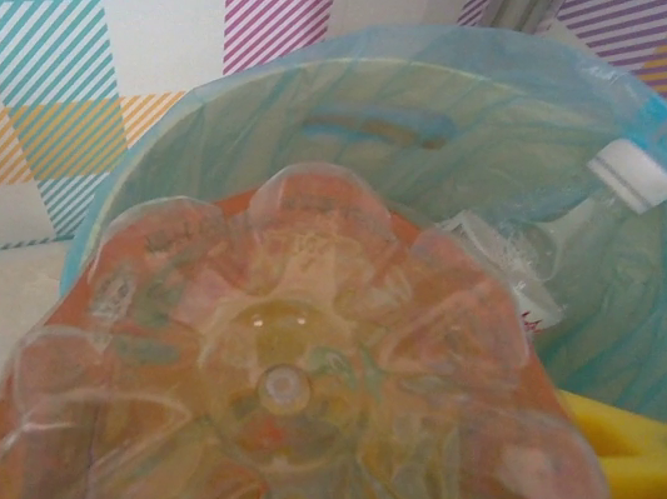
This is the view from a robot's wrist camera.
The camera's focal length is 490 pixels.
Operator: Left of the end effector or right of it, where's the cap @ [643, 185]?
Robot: Going by the photo, right.
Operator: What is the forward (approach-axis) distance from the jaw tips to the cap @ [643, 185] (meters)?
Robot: 0.112 m more.
